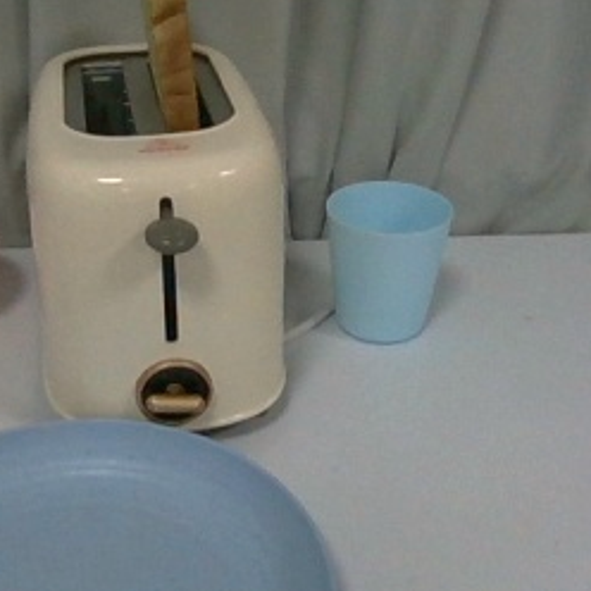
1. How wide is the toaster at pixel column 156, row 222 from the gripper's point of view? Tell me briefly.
Roughly 12.5 cm.
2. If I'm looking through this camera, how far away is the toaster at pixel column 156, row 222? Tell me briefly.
Roughly 43.2 cm from the viewpoint.
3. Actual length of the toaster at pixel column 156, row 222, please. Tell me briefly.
About 17.8 cm.
